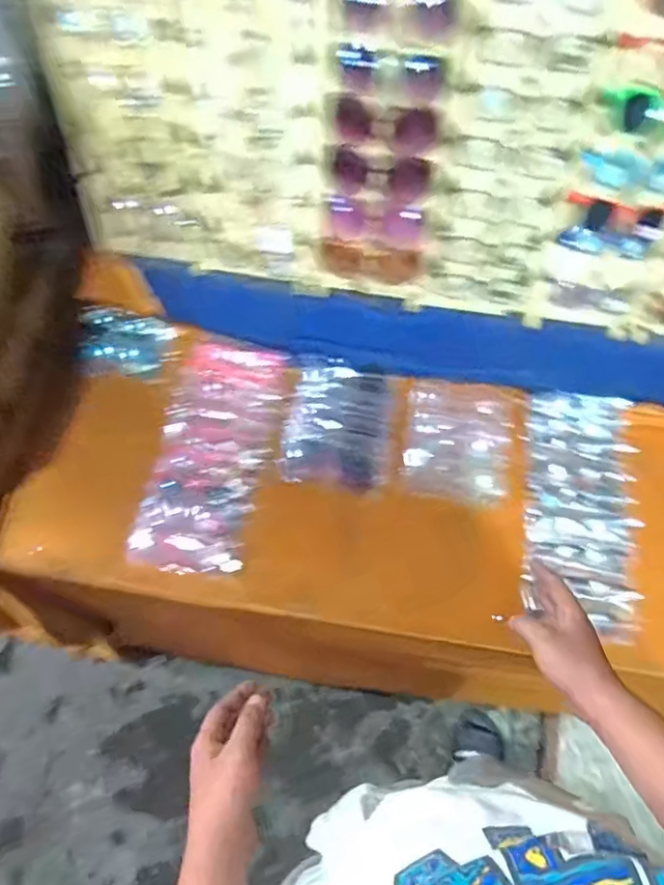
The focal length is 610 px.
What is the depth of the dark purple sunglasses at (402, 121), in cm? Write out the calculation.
Opposite edges: (332, 115), (438, 132)
Actual span ≈ 13.1 cm
Apparent span = √((438 − 332)² + (132 − 115)²) = 107 px
Distance = focal length × actual span ÷ apparent span = 610 × 13.1 ÷ 107 = 74.7 cm
